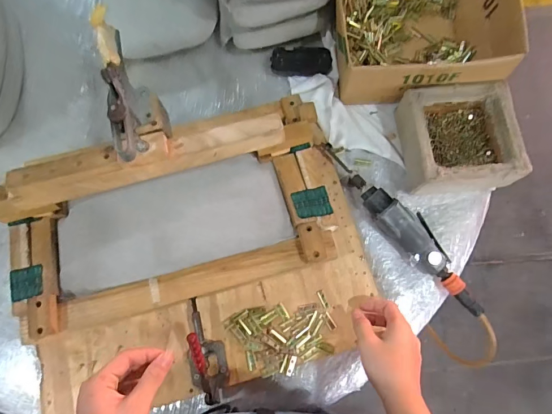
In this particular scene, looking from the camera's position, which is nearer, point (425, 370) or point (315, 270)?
point (315, 270)

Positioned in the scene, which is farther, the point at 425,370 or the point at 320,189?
the point at 425,370

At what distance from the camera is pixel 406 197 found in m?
0.63

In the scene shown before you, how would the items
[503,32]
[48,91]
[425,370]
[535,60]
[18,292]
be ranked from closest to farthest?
[18,292] → [503,32] → [48,91] → [425,370] → [535,60]

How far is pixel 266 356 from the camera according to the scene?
1.835 ft

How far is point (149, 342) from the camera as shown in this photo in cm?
57.7

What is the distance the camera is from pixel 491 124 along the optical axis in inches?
24.97

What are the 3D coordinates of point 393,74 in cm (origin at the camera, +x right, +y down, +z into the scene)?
(18.8, -21.3, 58.8)

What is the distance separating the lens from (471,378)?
1.23 metres

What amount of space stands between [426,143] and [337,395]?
0.42 meters

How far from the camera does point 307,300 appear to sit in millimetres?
580

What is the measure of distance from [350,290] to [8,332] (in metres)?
0.57

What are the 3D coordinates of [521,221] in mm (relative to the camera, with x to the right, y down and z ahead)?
(968, 59, 1443)

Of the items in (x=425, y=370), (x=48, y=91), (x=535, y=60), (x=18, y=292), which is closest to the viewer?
(x=18, y=292)

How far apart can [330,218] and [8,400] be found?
592 millimetres

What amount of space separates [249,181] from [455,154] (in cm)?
36.5

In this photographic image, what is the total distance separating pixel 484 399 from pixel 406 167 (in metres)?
1.00

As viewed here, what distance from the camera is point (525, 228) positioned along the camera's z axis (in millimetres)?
1447

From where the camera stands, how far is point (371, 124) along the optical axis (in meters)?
0.67

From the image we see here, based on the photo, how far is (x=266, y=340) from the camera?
0.56m

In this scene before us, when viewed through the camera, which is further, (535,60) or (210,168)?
(535,60)

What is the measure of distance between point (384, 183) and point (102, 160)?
45.6cm

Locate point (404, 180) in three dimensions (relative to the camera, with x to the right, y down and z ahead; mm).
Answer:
(223, -46, 639)
